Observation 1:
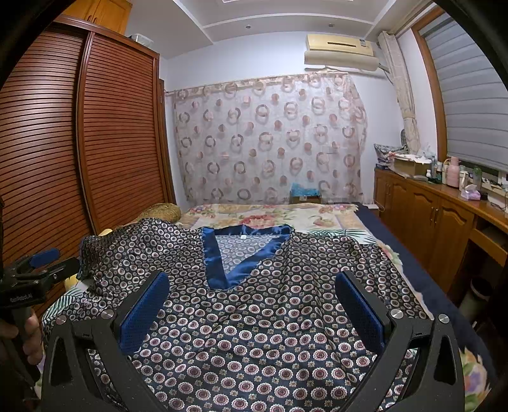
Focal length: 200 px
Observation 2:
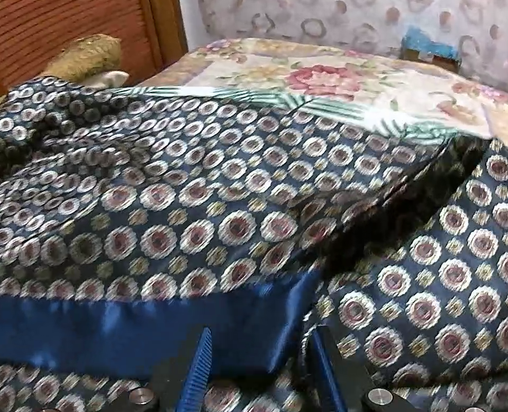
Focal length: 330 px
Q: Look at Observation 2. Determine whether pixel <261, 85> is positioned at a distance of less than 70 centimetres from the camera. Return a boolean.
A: False
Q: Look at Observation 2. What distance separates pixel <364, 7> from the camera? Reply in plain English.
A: Estimated at 158.8 centimetres.
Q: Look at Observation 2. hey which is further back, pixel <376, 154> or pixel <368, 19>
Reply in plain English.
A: Pixel <368, 19> is further away.
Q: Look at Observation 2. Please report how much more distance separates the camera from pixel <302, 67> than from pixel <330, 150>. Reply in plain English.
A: Close to 86.6 centimetres.
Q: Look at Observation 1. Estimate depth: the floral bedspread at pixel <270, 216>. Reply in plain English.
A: Depth: 138.4 centimetres.
